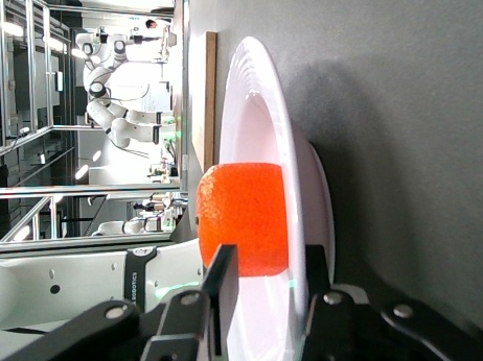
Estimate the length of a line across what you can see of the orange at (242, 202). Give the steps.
Actual span ≈ 5.9 cm
Opposite edges: (242, 163), (242, 275)
Span in the image = 275 − 163 = 112 px
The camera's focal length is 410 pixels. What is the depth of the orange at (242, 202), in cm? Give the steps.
Depth = focal length × actual span ÷ span in the image = 410 × 5.9 ÷ 112 = 21.6 cm
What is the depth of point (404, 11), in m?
0.139
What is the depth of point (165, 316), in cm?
10.9
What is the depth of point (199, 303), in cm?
11.7
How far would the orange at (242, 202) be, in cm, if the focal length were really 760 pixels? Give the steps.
Depth = focal length × actual span ÷ span in the image = 760 × 5.9 ÷ 112 = 40.0 cm
